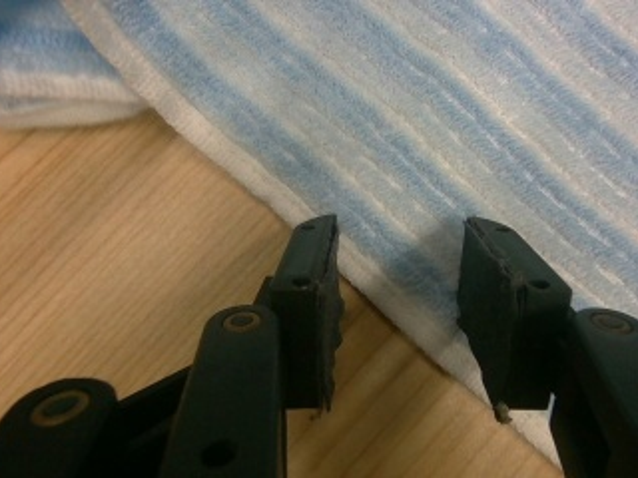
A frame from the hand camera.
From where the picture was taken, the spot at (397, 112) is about 4.6 in away.
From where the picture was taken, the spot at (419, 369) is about 4.5 in away.
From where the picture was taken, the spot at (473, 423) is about 4.4 in away.
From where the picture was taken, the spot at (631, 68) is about 4.3 in away.
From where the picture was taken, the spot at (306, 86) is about 4.7 in away.
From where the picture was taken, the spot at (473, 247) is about 3.5 in away.
